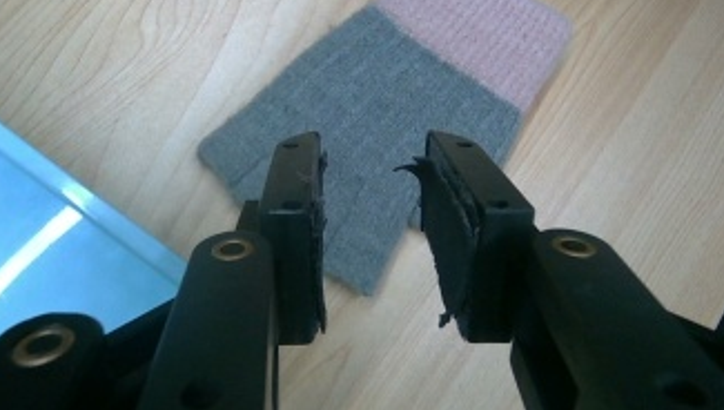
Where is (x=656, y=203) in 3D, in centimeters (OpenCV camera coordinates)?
(13.4, -0.1, 22.6)

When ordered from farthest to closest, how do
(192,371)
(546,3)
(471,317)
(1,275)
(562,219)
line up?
1. (546,3)
2. (562,219)
3. (1,275)
4. (471,317)
5. (192,371)

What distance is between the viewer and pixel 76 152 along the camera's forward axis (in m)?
0.19

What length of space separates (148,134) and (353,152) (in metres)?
0.09

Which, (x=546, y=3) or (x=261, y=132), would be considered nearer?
(x=261, y=132)

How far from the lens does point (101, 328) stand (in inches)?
2.45

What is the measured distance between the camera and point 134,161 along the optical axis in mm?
196

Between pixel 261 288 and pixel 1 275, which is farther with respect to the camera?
pixel 1 275

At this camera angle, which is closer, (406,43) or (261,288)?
(261,288)

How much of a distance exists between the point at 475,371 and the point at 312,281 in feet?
0.45

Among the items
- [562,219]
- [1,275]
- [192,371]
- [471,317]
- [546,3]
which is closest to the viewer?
[192,371]

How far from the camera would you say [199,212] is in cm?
19.6

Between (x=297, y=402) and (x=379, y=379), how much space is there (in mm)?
33

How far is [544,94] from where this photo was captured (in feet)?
0.75

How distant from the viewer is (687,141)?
0.766 feet

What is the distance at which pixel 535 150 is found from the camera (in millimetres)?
222

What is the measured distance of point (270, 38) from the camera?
0.21m

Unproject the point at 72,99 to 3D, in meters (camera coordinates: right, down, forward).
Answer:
(-0.123, -0.045, 0.197)

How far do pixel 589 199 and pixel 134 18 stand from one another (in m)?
0.22

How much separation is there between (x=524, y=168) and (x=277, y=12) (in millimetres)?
133

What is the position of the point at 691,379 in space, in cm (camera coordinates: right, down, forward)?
(3.5, 1.9, 5.4)

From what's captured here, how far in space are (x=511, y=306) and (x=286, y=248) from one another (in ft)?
0.13

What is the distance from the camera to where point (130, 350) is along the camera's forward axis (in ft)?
0.22
